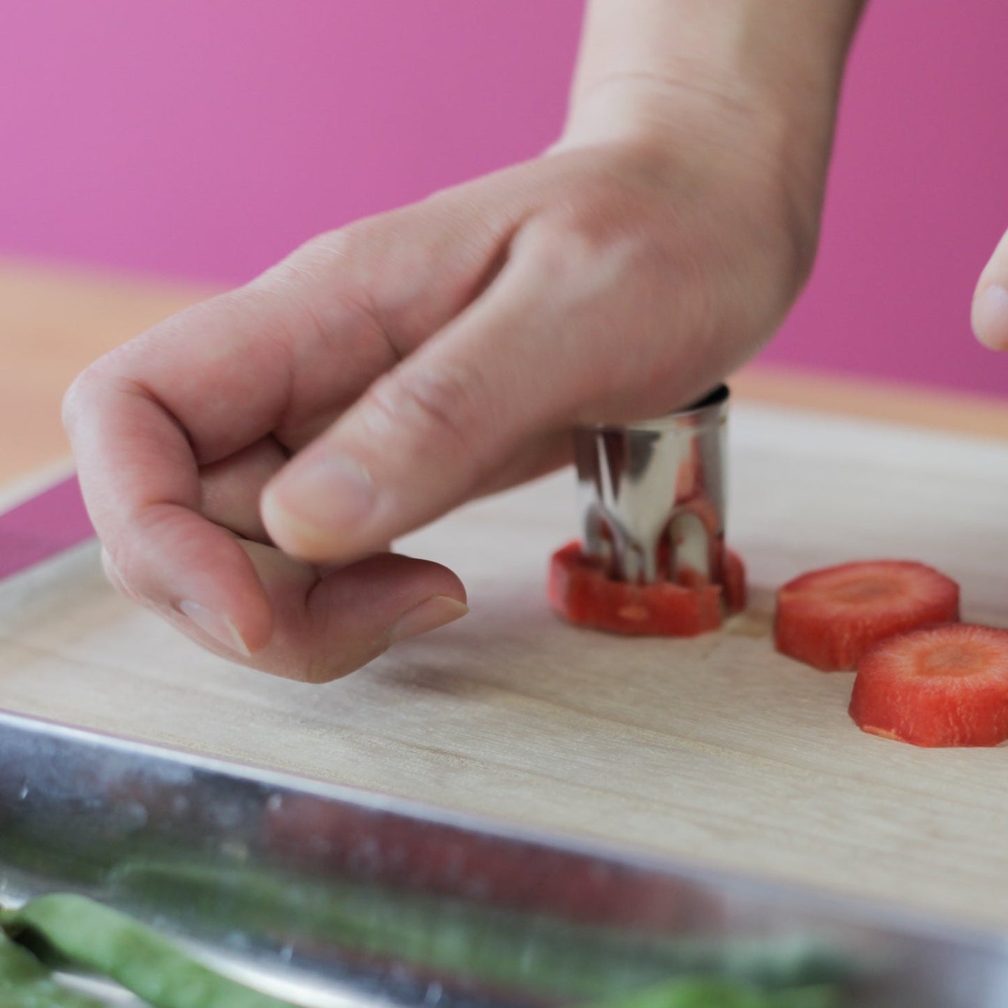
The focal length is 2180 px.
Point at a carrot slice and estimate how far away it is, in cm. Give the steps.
Location: (638, 600)
Edges: (547, 589), (741, 607)
Span in the image = √((741 − 547)² + (607 − 589)²) = 195 px
True span ≈ 3.5 cm
Distance = focal length × true span ÷ span in the image = 2180 × 3.5 ÷ 195 = 39.1 cm
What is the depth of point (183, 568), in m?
0.331
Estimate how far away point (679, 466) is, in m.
0.382
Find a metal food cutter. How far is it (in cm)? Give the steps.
Location: (657, 494)
Edges: (643, 582), (670, 414)
Span in the image = √((670 − 643)² + (582 − 414)²) = 170 px
True span ≈ 3.0 cm
Distance = focal length × true span ÷ span in the image = 2180 × 3.0 ÷ 170 = 38.5 cm
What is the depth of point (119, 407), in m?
0.352
